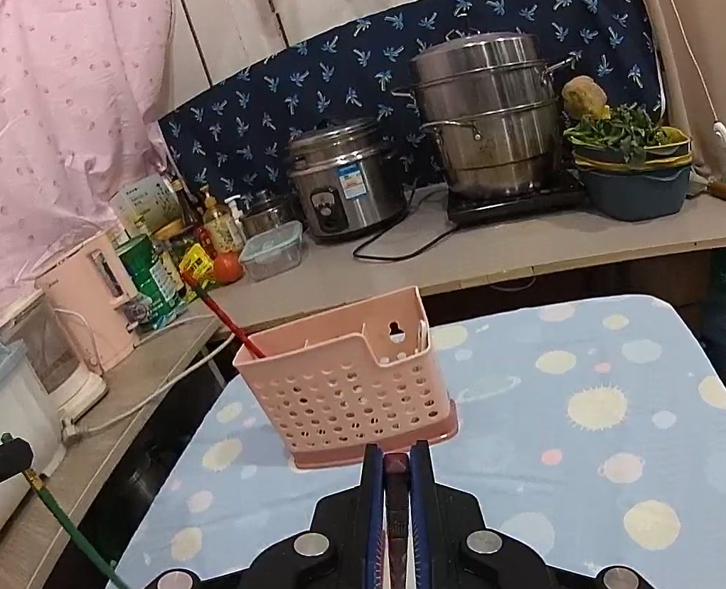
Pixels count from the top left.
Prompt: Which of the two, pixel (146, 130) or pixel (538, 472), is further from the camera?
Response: pixel (146, 130)

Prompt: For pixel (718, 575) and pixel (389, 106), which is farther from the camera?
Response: pixel (389, 106)

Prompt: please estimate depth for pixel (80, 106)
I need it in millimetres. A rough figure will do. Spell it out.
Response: nine hundred forty-two millimetres

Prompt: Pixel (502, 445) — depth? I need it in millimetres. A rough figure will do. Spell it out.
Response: three hundred eighty-three millimetres

